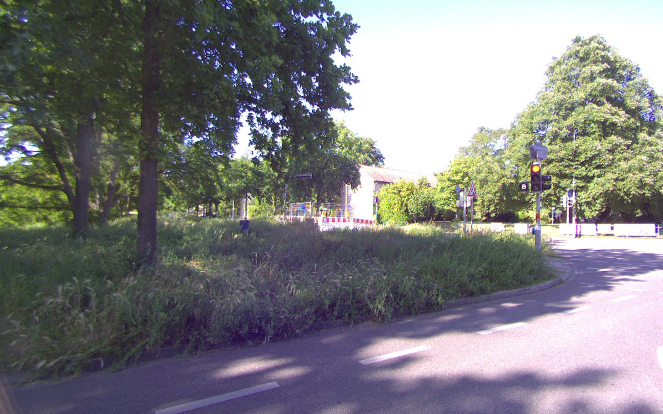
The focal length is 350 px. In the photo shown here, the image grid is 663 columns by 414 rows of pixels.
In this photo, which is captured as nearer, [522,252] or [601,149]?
[522,252]

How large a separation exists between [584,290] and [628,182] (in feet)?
76.6

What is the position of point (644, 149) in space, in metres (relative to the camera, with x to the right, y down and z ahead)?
(21.73, -3.81, 24.26)

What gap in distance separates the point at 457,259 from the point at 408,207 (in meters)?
40.2

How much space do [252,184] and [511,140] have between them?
2596cm

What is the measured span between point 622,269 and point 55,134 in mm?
24098

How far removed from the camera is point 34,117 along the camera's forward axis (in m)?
15.8

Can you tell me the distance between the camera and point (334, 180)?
114 ft

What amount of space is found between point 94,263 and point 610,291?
388 inches

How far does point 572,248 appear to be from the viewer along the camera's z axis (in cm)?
1606

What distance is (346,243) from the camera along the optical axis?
8342mm

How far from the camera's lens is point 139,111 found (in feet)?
18.0

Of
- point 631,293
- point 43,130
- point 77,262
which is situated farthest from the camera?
point 43,130

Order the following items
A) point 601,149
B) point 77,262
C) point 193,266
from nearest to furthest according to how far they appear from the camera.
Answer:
point 77,262
point 193,266
point 601,149

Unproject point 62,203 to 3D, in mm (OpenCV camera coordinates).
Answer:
(-16768, -206, 22036)

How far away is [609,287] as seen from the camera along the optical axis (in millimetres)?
7422

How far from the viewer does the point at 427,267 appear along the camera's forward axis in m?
6.49

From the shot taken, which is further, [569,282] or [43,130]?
[43,130]

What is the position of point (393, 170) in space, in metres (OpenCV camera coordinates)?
(11.58, -6.61, 65.50)

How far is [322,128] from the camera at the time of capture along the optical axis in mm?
6361

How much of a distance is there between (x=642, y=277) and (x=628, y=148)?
85.3 feet

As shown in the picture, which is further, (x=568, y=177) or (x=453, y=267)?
(x=568, y=177)

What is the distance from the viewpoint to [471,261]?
7321 mm
